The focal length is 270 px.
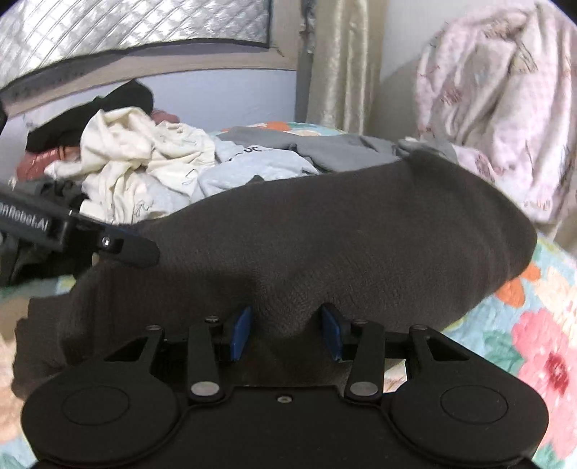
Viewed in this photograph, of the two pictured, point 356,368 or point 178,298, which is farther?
point 178,298

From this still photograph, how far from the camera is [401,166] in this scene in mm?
249

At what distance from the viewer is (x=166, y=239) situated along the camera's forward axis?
6.74 inches

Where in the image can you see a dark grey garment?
(325, 235)

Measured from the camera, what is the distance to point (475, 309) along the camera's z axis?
20.5 cm

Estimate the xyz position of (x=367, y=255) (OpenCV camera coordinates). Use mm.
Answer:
(53, 4, 169)

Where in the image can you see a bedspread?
[541, 346]

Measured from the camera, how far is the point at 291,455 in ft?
0.127

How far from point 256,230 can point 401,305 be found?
0.106 m

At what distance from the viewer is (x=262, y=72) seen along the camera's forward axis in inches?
34.11

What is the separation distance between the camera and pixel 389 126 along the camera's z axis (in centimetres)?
101.2

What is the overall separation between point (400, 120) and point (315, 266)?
3.531 ft

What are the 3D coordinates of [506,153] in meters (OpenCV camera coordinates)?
(0.429, -0.186, 0.362)

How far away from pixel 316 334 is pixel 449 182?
18.6 cm

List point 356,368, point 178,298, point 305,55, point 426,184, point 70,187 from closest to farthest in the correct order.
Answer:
point 356,368 < point 178,298 < point 426,184 < point 70,187 < point 305,55

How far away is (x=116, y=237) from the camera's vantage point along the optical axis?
12.9 cm

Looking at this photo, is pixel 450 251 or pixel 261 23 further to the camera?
pixel 261 23

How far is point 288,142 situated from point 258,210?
252 mm

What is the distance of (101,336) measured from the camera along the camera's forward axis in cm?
12.0
